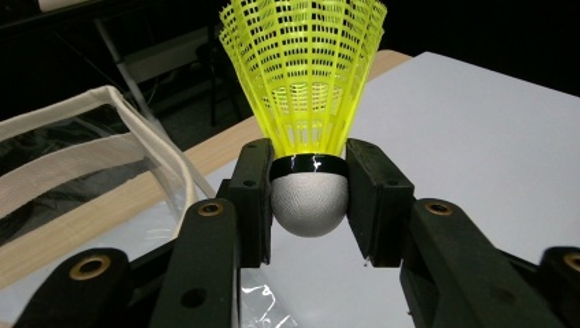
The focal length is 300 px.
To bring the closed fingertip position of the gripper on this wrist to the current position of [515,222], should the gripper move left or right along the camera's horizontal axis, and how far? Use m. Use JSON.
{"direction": "right", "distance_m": 0.223}

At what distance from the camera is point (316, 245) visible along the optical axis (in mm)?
314

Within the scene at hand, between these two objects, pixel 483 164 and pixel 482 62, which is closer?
pixel 483 164

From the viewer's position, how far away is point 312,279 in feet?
0.944

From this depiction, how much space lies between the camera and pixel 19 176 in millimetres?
217

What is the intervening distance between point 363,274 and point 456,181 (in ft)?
0.543

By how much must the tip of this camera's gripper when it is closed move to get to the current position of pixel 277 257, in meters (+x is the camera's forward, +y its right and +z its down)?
(0.195, -0.023, 0.090)

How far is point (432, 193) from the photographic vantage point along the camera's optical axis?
0.341 meters

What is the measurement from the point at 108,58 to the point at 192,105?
461mm

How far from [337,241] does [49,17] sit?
90.9 cm

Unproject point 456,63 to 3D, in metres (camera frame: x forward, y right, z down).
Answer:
(0.532, 0.299, -0.182)

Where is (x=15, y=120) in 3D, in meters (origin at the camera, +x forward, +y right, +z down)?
(0.186, -0.173, -0.027)

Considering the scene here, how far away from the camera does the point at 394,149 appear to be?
15.70 inches

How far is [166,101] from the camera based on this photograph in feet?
5.838

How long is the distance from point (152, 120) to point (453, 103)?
1548 mm

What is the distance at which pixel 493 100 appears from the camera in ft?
1.465

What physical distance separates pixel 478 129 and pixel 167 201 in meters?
0.425

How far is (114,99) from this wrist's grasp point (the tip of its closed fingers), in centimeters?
13.4

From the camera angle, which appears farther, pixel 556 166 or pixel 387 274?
pixel 556 166

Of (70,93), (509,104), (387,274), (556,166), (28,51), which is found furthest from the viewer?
(70,93)

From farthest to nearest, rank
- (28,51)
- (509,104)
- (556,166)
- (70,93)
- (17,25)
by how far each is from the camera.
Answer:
(70,93) → (28,51) → (17,25) → (509,104) → (556,166)

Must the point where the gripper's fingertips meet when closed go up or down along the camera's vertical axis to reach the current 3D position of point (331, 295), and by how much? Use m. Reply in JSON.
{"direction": "down", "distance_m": 0.115}

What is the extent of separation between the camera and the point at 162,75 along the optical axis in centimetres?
190.8

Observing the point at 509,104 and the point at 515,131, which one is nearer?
the point at 515,131

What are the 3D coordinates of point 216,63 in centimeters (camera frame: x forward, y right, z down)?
(118.7, -29.4, -40.4)

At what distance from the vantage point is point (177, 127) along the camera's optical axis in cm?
158.3

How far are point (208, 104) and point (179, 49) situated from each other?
0.341 meters
